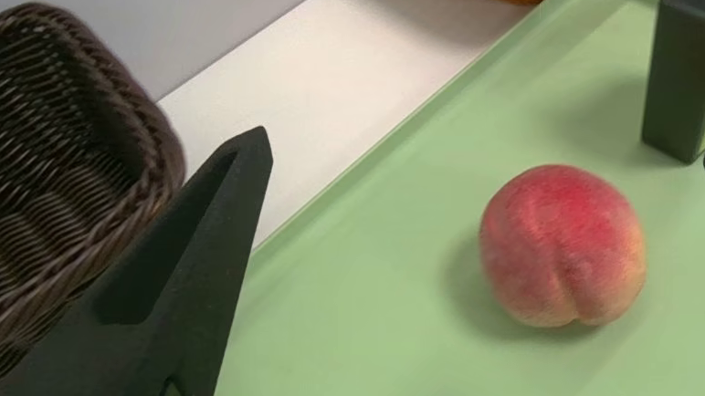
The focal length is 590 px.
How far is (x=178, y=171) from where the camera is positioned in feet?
0.906

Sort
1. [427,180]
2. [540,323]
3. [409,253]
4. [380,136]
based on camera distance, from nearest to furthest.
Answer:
[540,323] → [409,253] → [427,180] → [380,136]

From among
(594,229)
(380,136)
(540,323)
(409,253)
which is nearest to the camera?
(594,229)

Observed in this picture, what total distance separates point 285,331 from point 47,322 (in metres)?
0.106

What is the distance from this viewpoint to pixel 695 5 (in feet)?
0.725

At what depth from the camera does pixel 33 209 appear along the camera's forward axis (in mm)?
415

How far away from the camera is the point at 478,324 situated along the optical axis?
0.939 feet

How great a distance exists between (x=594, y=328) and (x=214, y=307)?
22.1 cm

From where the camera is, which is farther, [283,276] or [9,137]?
[9,137]

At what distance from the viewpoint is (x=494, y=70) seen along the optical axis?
0.373m

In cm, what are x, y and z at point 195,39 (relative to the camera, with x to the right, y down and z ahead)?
(-11.3, -11.7, 44.7)

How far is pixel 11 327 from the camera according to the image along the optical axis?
10.09 inches

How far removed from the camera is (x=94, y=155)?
1.383 feet

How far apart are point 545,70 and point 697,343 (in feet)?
0.617

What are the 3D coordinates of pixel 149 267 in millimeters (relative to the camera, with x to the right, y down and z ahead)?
(-29, 10, 92)

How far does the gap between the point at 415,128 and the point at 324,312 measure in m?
0.124

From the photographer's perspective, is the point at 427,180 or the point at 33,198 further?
the point at 33,198

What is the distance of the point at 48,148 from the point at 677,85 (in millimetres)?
378

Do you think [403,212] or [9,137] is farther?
[9,137]

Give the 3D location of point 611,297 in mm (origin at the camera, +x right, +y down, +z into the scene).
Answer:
(105, 41, 228)

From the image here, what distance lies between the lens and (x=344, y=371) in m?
0.297

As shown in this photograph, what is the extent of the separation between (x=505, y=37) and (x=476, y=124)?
67 millimetres

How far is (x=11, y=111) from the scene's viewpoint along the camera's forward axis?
0.386 metres
